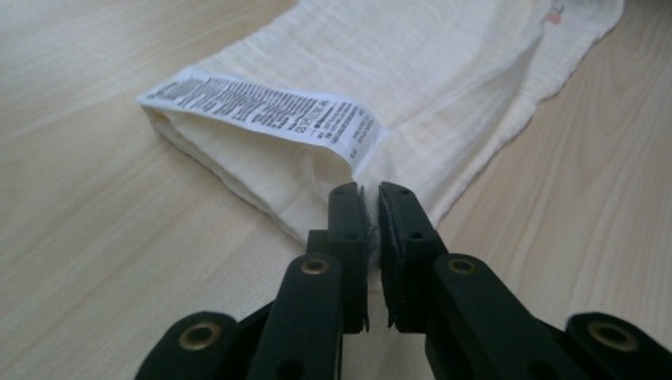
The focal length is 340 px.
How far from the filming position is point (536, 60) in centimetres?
20.5

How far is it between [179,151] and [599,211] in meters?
0.18

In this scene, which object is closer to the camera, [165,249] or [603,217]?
[165,249]

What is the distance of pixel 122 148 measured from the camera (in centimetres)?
13.7

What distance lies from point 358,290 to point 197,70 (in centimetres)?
13.3

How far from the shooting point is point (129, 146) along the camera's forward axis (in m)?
0.14

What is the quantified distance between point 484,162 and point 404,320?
10.4 centimetres

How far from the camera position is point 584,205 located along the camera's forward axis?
152 mm

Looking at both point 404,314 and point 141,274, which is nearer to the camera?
point 404,314

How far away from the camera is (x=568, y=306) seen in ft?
0.41

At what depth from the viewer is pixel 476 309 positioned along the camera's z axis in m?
0.06

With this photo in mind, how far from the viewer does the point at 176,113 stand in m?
0.12

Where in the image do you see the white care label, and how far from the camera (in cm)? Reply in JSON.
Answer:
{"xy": [262, 111], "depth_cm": 12.2}

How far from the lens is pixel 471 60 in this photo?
0.635ft

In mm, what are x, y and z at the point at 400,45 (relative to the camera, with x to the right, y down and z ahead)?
(37, -82, 193)

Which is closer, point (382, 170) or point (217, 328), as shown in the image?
point (217, 328)

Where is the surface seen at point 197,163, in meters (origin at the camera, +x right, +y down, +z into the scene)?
(-0.054, -0.010, 0.135)

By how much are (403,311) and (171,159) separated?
10.9 centimetres
